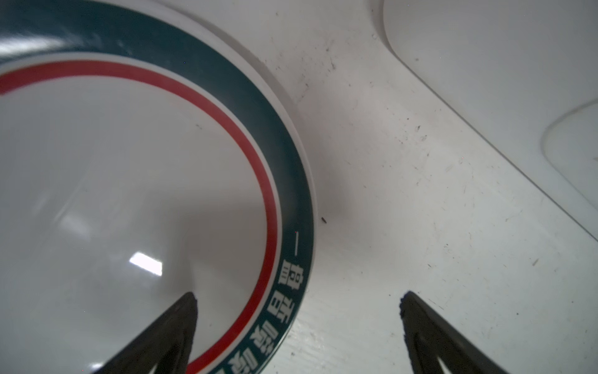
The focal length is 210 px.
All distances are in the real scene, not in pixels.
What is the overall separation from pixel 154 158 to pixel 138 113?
19mm

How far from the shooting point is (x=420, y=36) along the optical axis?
107mm

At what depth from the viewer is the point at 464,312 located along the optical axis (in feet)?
0.51

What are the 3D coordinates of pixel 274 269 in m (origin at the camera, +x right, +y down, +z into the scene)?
(-0.012, 0.042, 0.110)

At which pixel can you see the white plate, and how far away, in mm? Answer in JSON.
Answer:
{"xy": [129, 178], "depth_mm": 96}

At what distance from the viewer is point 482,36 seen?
9.3 centimetres

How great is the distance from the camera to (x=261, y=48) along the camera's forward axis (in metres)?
0.11

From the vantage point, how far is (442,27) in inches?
3.88

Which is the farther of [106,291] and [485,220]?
[485,220]

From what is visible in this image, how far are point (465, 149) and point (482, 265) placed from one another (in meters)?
0.08

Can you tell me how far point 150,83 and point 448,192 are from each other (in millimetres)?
184

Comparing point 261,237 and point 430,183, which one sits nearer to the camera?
point 261,237

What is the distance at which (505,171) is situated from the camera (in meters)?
0.16

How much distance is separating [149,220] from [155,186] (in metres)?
0.01

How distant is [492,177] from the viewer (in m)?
0.16

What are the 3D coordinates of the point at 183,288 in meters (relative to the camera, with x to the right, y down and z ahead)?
(-0.057, 0.049, 0.105)

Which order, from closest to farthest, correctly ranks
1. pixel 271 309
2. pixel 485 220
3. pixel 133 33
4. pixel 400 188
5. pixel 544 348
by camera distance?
1. pixel 133 33
2. pixel 271 309
3. pixel 400 188
4. pixel 485 220
5. pixel 544 348

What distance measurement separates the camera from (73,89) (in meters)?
0.09
